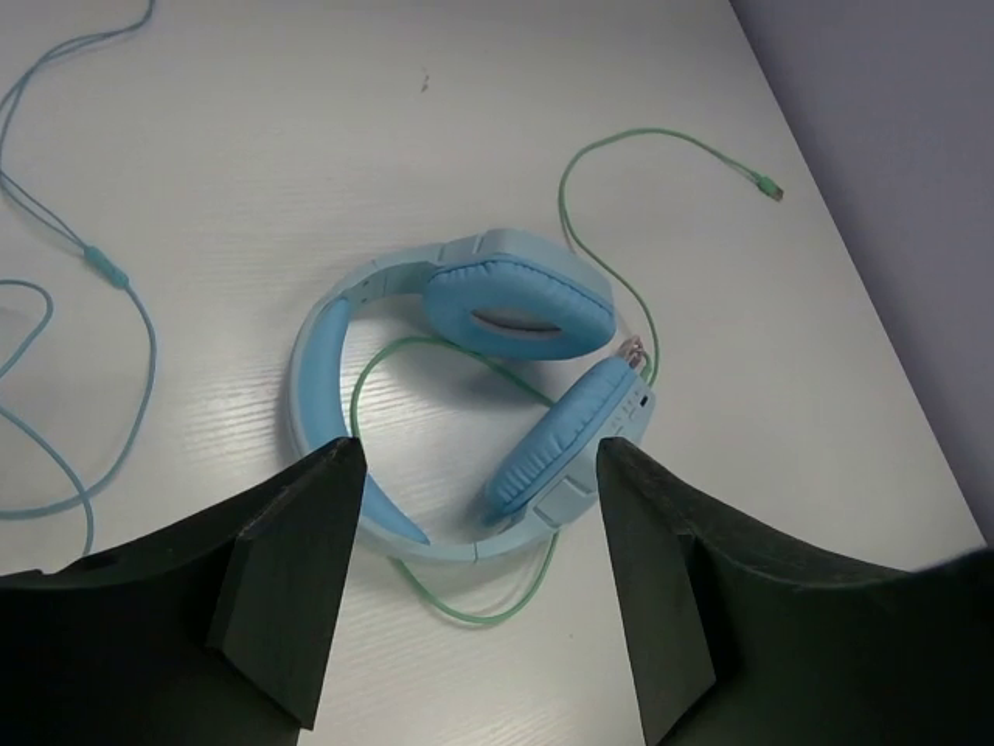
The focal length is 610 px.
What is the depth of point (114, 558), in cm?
7.6
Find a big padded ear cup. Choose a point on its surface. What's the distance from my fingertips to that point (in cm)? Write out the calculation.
Where the fingertips would meet: at (477, 448), depth ≈ 14.9 cm
Big padded ear cup: at (578, 415), depth ≈ 31.7 cm
Forward = object depth - fingertip depth = 31.7 - 14.9 = 16.8 cm
Right of the fingertips ≈ 4.6 cm
Down from the fingertips ≈ 0.1 cm
Distance = √(forward² + right² + down²) = √(16.8² + 4.6² + 0.1²) = 17.4 cm
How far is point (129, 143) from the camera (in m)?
0.356
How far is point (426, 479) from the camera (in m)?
0.366
